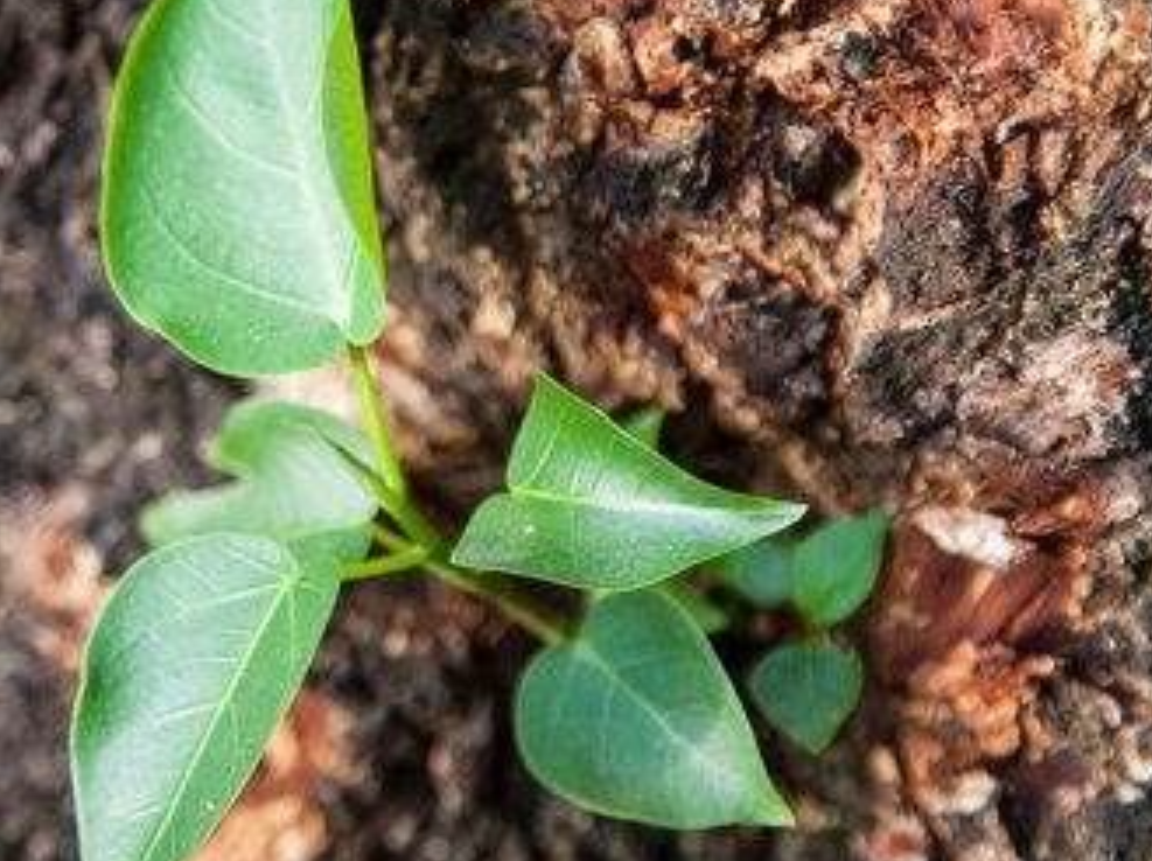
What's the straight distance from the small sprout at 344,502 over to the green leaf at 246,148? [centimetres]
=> 4.3
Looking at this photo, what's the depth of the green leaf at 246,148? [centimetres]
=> 27.7
